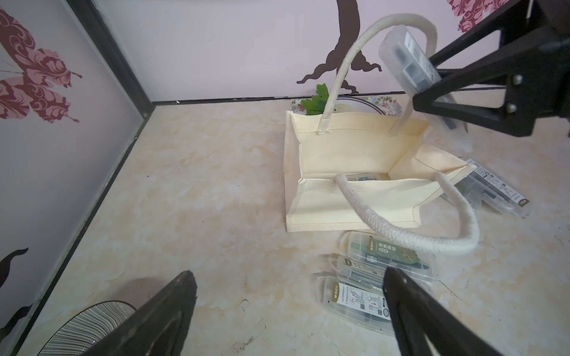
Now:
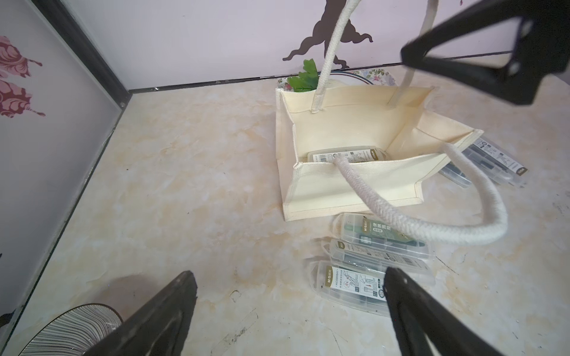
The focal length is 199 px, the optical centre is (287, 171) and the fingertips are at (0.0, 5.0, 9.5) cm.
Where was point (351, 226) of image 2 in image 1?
[358, 245]
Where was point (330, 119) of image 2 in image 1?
[335, 141]
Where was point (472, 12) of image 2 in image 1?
[469, 71]
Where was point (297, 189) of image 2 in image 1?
[300, 202]
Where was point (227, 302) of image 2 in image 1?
[237, 311]
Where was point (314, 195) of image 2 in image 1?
[316, 209]
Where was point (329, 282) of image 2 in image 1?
[335, 297]
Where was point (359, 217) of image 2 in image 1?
[366, 237]
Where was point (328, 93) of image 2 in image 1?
[334, 117]
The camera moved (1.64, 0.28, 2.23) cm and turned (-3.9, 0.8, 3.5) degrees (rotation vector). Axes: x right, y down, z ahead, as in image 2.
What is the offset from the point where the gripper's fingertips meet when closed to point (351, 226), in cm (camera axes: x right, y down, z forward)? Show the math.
Match in image 1: (358, 245)
Lens distortion: small
With the camera's turn undone = (358, 245) rotated by (3.9, -0.8, -3.5) degrees = (357, 225)
Shift in x = 357 − 351 = 6 px, too small to triangulate
Depth by eye ≈ 30.3 cm
Right of the camera ≈ 9.8 cm
Down from the camera ≈ 7.9 cm
From the fingertips = (right, down, depth) − fingertips = (9.8, 7.9, 30.3) − (0.0, 5.0, 9.5) = (9.8, 2.9, 20.8) cm
Would the fingertips close on that exact spot? no
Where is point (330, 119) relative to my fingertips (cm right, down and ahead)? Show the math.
Match in image 1: (335, 141)
Lens distortion: small
With the camera's turn undone = (335, 141) rotated by (3.9, -0.8, -3.5) degrees = (330, 124)
Shift in y = 124 − 119 = 5 px, too small to triangulate
Depth by eye ≈ 32.0 cm
Right of the camera ≈ 7.0 cm
Down from the camera ≈ -7.7 cm
From the fingertips = (right, down, depth) − fingertips = (7.0, -7.7, 32.0) − (0.0, 5.0, 9.5) = (7.0, -12.7, 22.5) cm
Would the fingertips close on that exact spot? no
